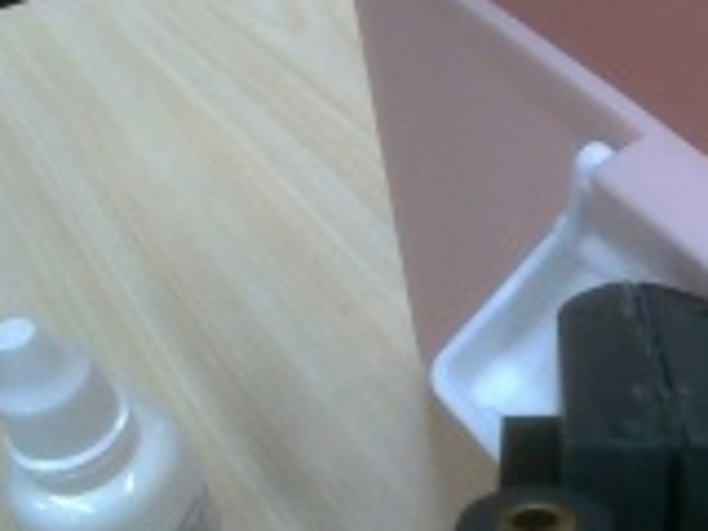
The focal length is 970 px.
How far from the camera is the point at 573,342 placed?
0.082 metres

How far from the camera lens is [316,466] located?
0.233 m

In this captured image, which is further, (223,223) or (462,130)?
(223,223)

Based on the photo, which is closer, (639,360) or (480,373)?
(639,360)

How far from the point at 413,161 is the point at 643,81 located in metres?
0.094

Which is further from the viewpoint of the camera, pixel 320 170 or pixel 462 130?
pixel 320 170

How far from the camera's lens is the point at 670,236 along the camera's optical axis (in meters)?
0.088

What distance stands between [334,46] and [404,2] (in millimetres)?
217

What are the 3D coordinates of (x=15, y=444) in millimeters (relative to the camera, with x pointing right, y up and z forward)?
(-53, -29, 169)

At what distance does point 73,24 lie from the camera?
1.269 ft

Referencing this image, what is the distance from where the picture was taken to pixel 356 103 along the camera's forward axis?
0.332 m

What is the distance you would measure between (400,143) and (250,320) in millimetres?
106

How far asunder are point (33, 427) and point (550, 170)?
0.096 metres

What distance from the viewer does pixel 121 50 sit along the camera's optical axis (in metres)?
0.370

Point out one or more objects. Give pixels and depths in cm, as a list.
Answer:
- box [493, 121]: 12.5 cm

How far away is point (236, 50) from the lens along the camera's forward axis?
14.29 inches

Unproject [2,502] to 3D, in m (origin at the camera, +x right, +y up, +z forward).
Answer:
(-0.079, -0.055, 0.241)

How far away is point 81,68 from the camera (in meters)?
0.365
